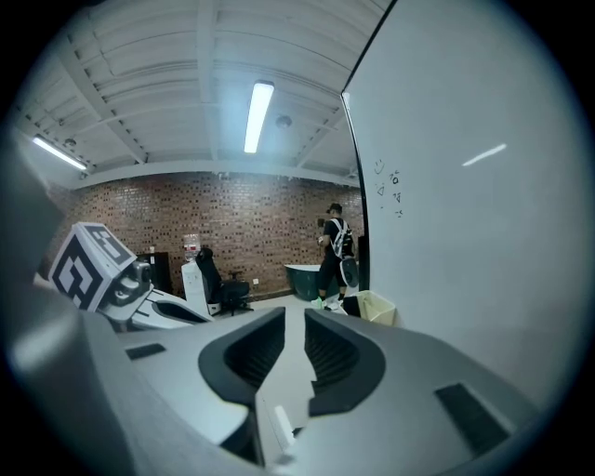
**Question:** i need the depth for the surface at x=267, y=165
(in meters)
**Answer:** 2.68

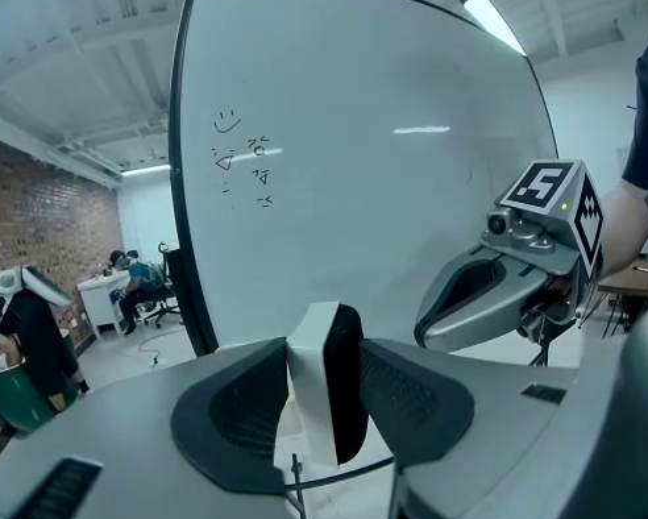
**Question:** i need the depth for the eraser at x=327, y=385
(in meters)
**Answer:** 0.09

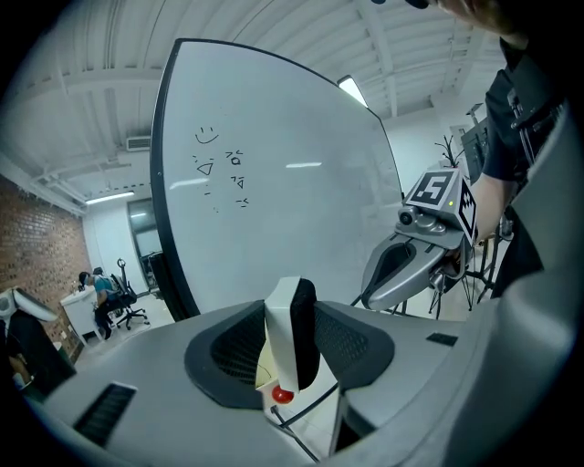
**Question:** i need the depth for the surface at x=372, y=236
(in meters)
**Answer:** 0.48

